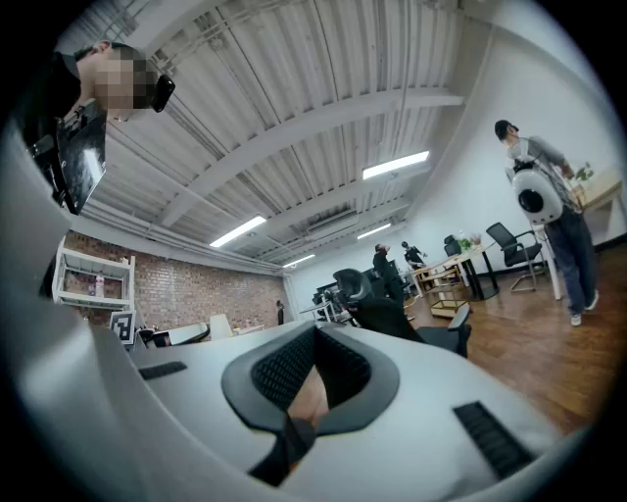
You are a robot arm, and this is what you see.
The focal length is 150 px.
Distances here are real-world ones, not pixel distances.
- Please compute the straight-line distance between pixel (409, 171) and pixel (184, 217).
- Around 4.375m.
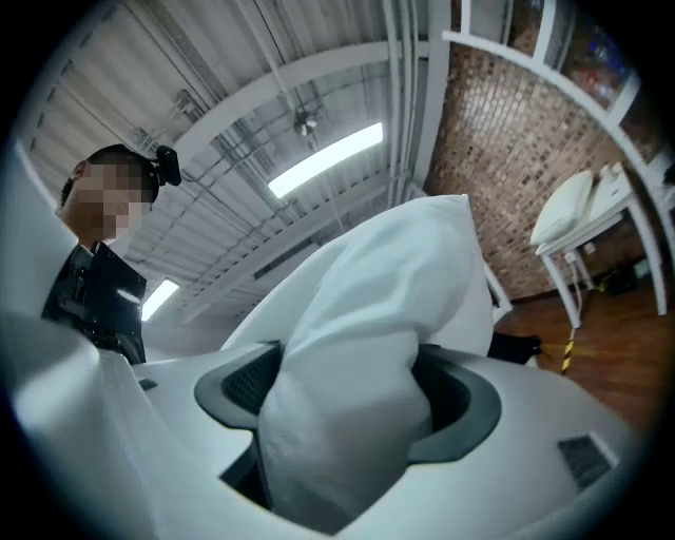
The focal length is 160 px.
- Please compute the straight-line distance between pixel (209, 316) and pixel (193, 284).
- Around 1.682m.
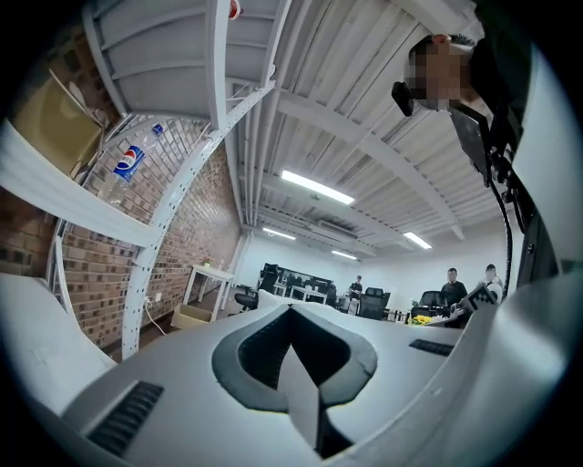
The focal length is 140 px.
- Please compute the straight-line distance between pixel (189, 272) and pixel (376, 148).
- Around 3.200m.
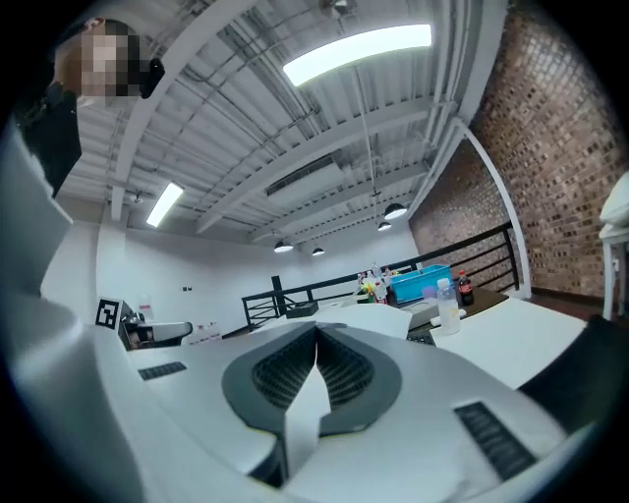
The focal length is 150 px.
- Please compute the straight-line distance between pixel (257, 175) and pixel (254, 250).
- Around 3.061m.
